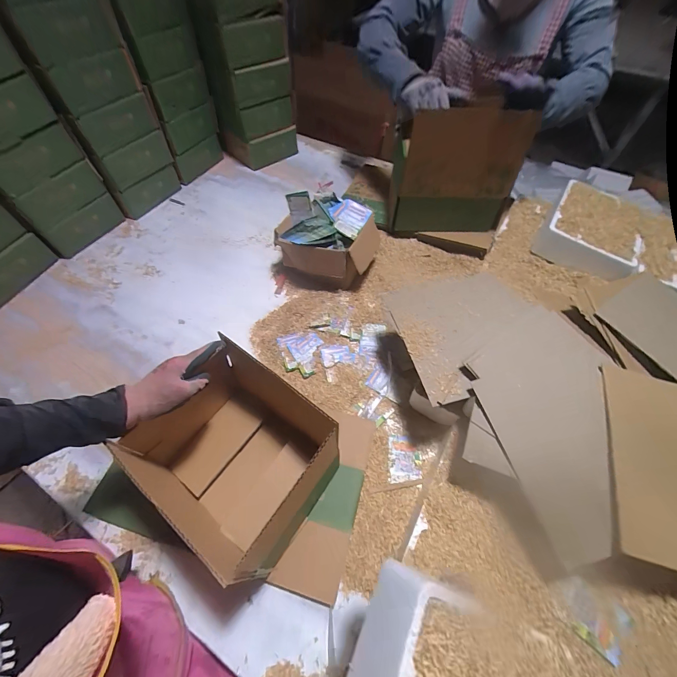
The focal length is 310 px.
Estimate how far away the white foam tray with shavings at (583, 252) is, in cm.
73.3
